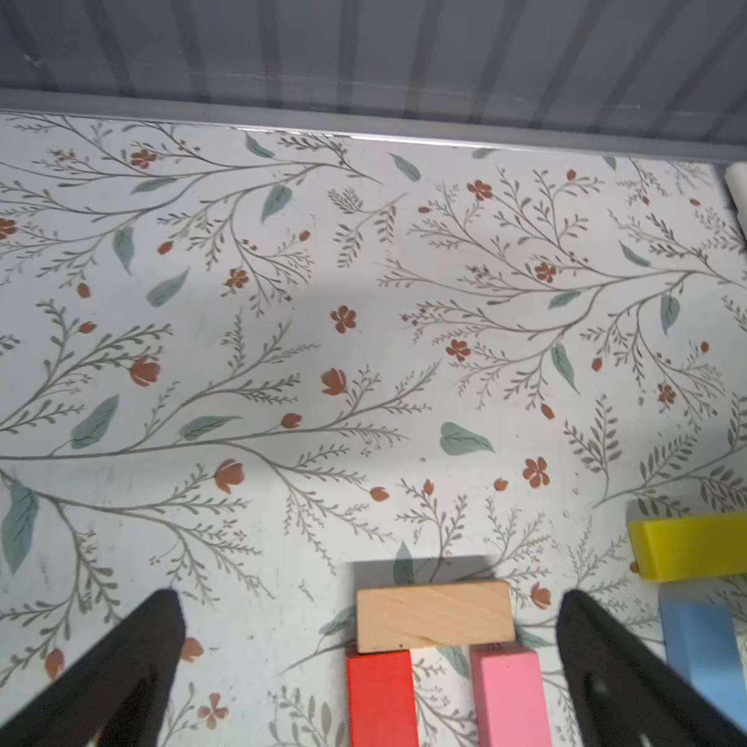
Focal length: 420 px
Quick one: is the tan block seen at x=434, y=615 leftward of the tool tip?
no

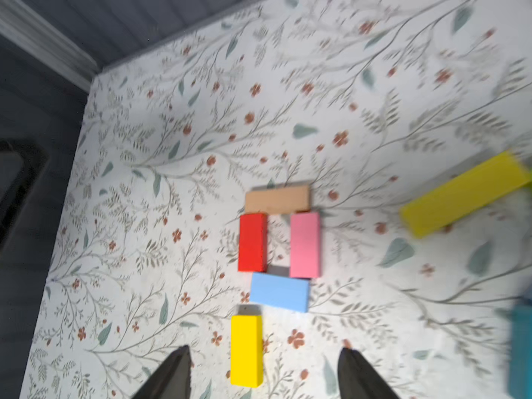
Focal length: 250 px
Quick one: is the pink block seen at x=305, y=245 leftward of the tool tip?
no

